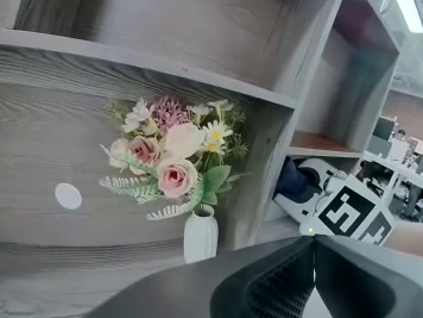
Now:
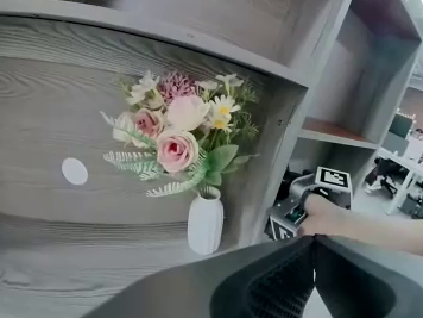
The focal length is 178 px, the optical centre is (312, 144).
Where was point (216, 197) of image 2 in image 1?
[211, 214]
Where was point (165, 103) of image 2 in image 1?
[159, 129]
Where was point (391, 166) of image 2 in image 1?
[376, 167]
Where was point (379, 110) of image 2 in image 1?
[362, 119]
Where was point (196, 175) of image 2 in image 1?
[194, 197]
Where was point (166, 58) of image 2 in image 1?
[157, 83]
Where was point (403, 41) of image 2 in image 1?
[382, 53]
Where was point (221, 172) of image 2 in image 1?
[216, 191]
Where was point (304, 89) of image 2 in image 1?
[291, 110]
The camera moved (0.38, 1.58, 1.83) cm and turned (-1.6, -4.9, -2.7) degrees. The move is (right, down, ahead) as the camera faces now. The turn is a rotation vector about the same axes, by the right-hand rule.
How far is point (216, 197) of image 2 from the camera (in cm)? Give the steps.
Same point in image 1: (211, 214)
Lens distortion: too large to triangulate
Estimated depth ~ 27.4 cm
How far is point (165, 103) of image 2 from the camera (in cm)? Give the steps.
Same point in image 1: (159, 129)
Lens distortion: too large to triangulate
Estimated depth ~ 16.4 cm
